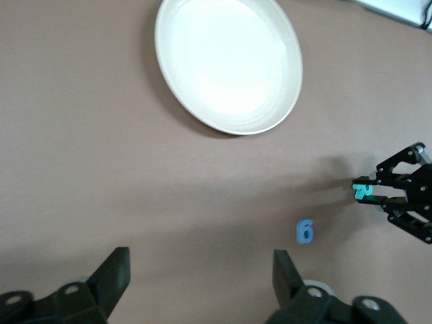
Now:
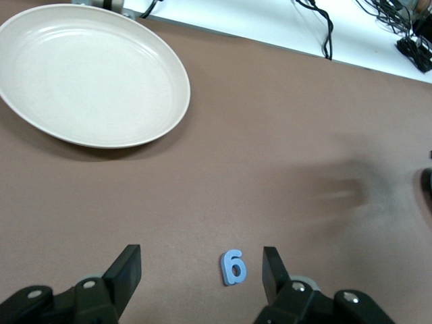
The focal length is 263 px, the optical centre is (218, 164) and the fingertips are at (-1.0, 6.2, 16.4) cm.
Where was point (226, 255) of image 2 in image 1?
[301, 223]
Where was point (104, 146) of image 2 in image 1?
[229, 131]
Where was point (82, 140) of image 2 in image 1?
[213, 121]
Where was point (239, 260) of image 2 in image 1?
[310, 228]
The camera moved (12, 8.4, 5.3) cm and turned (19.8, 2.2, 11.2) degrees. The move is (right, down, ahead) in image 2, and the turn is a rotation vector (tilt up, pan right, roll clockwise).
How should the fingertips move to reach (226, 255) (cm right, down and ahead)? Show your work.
In image 1: (301, 223)
Lens distortion: small
Corrected for the turn = (301, 223) rotated by (-19.8, -2.2, -11.2) degrees = (322, 309)
Parallax in x = 322 - 226 = 96 px
Pixels from centre = 322 - 218 = 104 px
Depth = (focal length * move right - pixels from centre * move ahead) / parallax = (263 * 12 - 104 * 5.3) / 96 = (3156 - 551.2) / 96 = 2604.8 / 96 = 27.1 cm
Right of the camera = (x - centre x) * depth / focal length = (226 - 218) * 27.1 / 263 = 0.8 cm
Down from the camera = (y - centre y) * depth / focal length = (255 - 164) * 27.1 / 263 = 9.4 cm
Offset = (right, down, depth) - fingertips = (0.8, 9.4, 27.1) - (-1.0, 6.2, 16.4) = (1.8, 3.2, 10.7) cm
Between the fingers? no
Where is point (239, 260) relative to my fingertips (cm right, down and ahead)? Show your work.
In image 1: (310, 228)
Lens distortion: small
Corrected for the turn = (310, 228) rotated by (-19.8, -2.2, -11.2) degrees = (333, 313)
Parallax in x = 333 - 239 = 94 px
Pixels from centre = 333 - 218 = 115 px
Depth = (focal length * move right - pixels from centre * move ahead) / parallax = (263 * 12 - 115 * 5.3) / 94 = (3156 - 609.5) / 94 = 2546.5 / 94 = 27.1 cm
Right of the camera ~ 2.3 cm
Down from the camera ~ 10.0 cm
Offset = (right, down, depth) - fingertips = (2.3, 10.0, 27.1) - (-1.0, 6.2, 16.4) = (3.3, 3.8, 10.7) cm
Between the fingers? no
